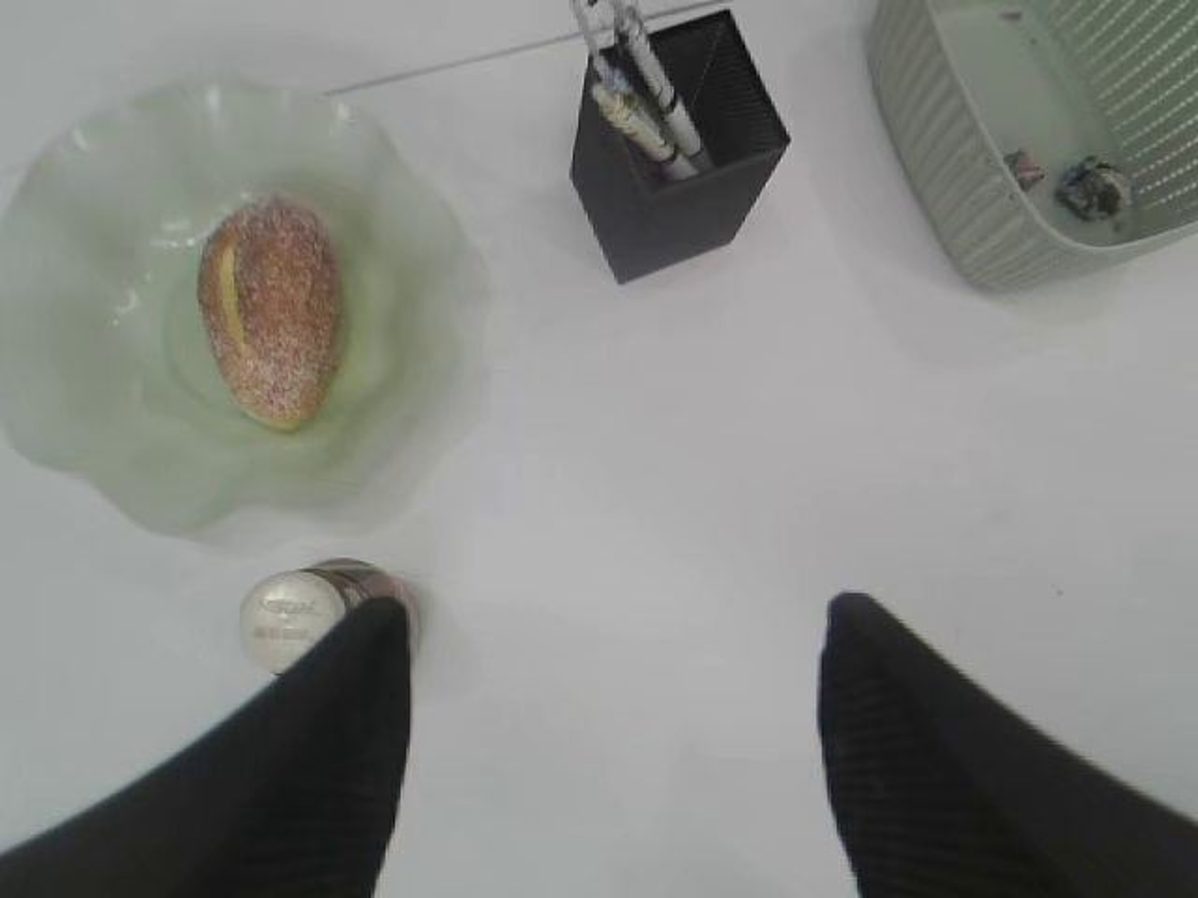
Guess how far the pen holder is from the lens.
Options: 44.0 cm | 89.1 cm | 180.5 cm
44.0 cm
Work out how far the bread is from the camera's viewpoint.
Options: 85.0 cm | 21.0 cm | 42.3 cm
42.3 cm
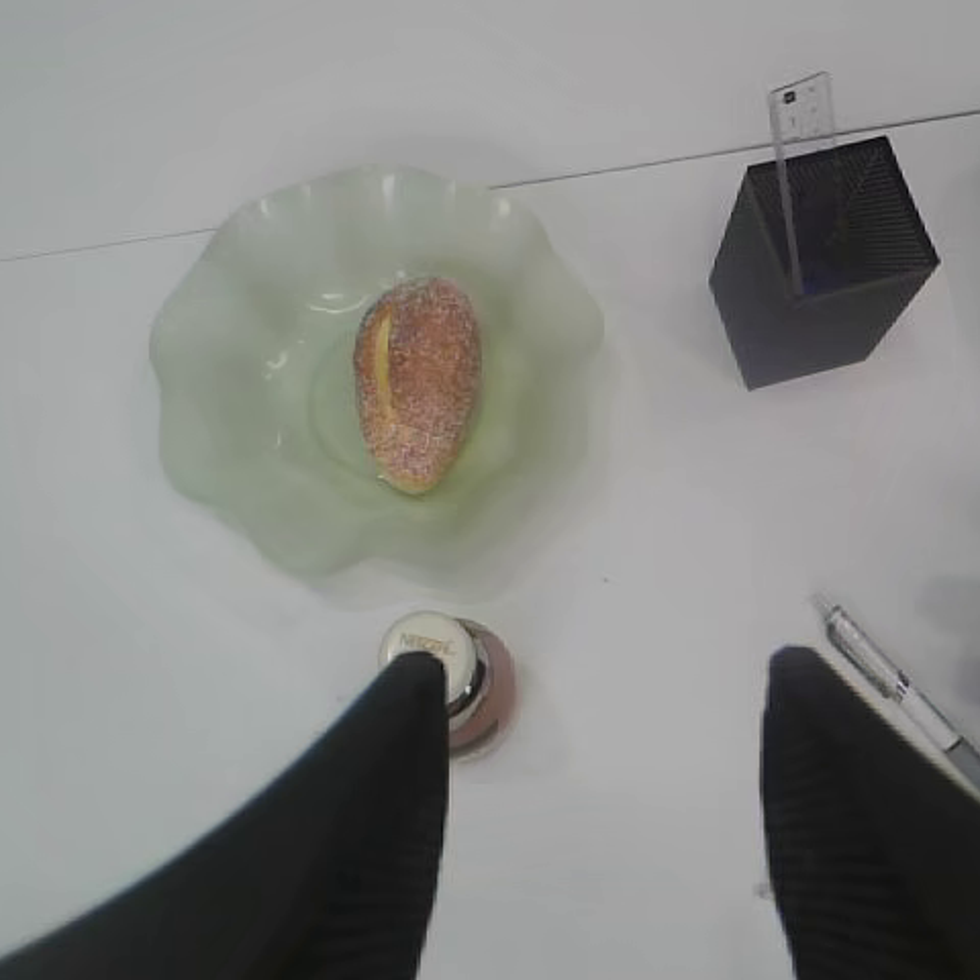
Guess how far the bread is from the lens.
Options: 214.6 cm | 101.9 cm | 23.0 cm | 48.4 cm
48.4 cm
Work out how far the pen holder is from the camera's viewpoint.
Options: 90.5 cm | 30.7 cm | 52.7 cm
52.7 cm
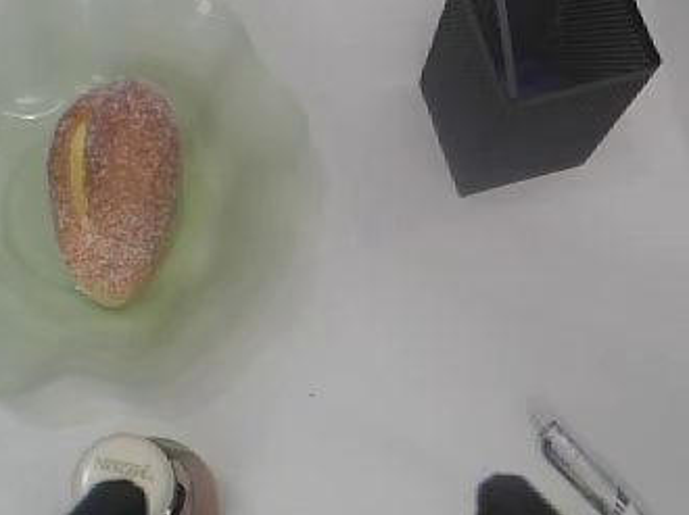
Guess how far the pen holder at (581, 48) is from the lens.
Options: 26.0 cm | 51.4 cm
51.4 cm
Work out how far the bread is from the camera's viewpoint.
Options: 47.1 cm | 87.6 cm
47.1 cm
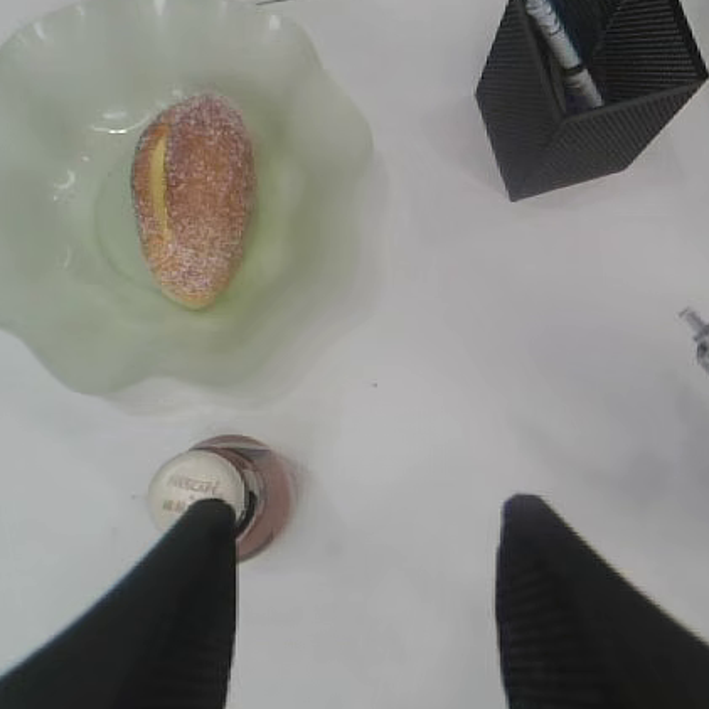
Guess how far the pen holder at (617, 7) is from the lens.
Options: 43.8 cm | 181.5 cm | 21.5 cm | 89.2 cm
43.8 cm
Work out how far the bread is from the camera's viewpoint.
Options: 41.0 cm | 89.6 cm
41.0 cm
